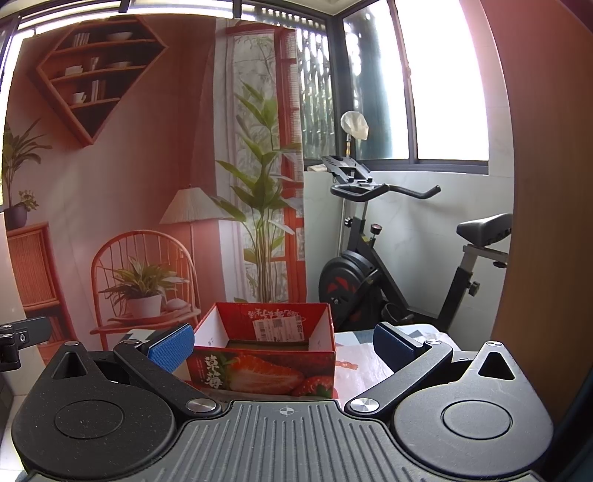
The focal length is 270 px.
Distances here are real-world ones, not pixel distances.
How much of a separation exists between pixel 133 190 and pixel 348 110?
5.127ft

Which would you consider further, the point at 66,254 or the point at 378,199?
the point at 378,199

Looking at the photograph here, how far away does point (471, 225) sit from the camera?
30.84 inches

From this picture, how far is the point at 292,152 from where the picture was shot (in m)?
1.153

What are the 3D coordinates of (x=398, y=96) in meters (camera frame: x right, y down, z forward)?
(0.729, -1.007, 1.424)

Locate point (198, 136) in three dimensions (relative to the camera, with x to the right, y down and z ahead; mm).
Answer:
(-315, -454, 945)

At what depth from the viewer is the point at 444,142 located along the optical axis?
1.239 metres

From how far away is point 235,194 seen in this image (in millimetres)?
1070

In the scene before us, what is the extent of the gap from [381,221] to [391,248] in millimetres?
175

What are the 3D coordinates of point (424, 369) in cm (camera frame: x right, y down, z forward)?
(4.2, 3.3, 7.0)

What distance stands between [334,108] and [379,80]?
0.406 metres

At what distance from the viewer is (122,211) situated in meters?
0.868

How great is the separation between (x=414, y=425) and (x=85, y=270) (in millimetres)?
1087

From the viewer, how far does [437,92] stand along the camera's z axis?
3.867 ft

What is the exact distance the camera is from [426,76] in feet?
3.943

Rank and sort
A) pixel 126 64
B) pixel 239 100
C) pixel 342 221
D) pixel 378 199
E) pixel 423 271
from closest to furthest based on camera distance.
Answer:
pixel 126 64 → pixel 239 100 → pixel 423 271 → pixel 378 199 → pixel 342 221

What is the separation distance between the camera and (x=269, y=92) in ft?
3.406

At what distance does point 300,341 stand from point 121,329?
28.22 inches

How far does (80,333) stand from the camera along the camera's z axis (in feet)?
2.785

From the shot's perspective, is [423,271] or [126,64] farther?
[423,271]

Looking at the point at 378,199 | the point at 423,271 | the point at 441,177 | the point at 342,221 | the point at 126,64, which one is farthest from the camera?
the point at 342,221

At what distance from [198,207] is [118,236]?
12.80 inches

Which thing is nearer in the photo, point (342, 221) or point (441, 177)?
point (441, 177)
